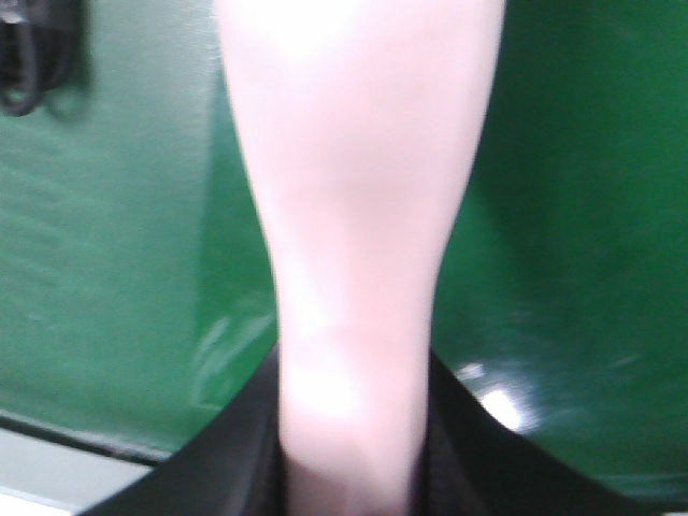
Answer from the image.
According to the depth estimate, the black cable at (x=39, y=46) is 0.19 meters from the camera.
